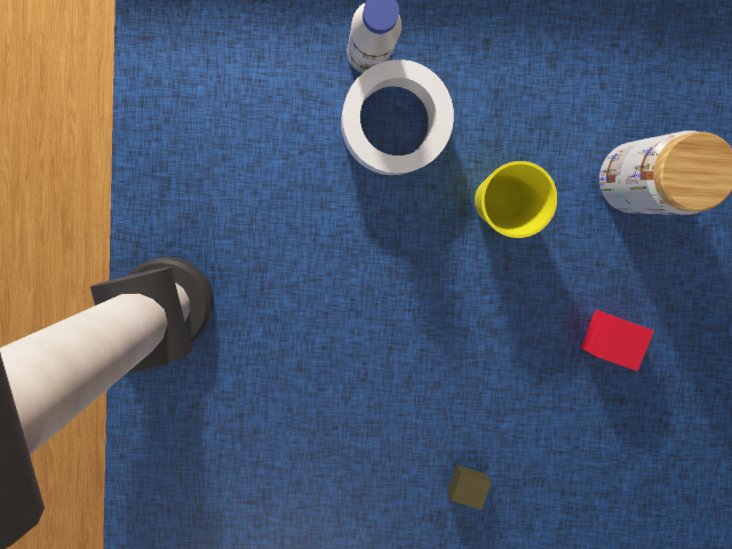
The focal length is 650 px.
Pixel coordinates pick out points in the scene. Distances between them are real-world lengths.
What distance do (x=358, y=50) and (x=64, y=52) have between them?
969 mm

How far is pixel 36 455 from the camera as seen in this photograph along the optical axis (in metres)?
1.40

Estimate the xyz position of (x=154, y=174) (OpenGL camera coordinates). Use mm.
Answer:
(-224, 106, -685)

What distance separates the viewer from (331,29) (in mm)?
683

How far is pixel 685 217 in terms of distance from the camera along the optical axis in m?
0.73

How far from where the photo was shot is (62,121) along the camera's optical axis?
4.371ft

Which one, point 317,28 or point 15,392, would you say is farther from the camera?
point 317,28

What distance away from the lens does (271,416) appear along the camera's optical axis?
2.366 feet

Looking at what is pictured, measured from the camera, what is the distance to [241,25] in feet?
2.22

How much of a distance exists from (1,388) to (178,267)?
401mm

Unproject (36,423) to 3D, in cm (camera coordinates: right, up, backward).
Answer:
(-15.8, -7.1, -30.5)

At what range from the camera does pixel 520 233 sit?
646mm

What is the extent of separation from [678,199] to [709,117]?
18.4 cm

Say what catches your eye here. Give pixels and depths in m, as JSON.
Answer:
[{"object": "block", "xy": [469, 487], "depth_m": 0.720}, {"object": "bottle", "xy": [373, 33], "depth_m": 0.564}, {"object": "jar", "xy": [669, 174], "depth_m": 0.593}]

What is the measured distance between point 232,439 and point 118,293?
9.73 inches

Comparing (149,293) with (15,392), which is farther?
(149,293)

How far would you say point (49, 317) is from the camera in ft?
4.50

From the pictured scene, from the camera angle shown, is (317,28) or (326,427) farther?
(326,427)
